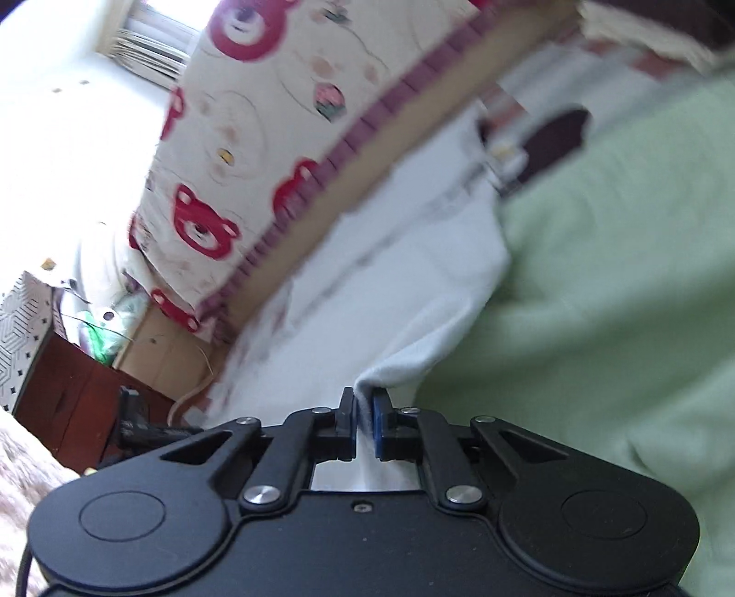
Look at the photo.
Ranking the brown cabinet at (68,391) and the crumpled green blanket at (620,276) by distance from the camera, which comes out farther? The brown cabinet lies farther out.
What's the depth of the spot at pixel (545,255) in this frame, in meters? 0.193 meters.
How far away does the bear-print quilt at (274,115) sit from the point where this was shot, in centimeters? Its depth is about 60.7 centimeters.
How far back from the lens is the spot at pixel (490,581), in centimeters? Estimated at 3.7 centimeters.
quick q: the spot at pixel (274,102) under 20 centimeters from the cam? nope
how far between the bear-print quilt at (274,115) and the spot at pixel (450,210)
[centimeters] ~49.0 centimeters
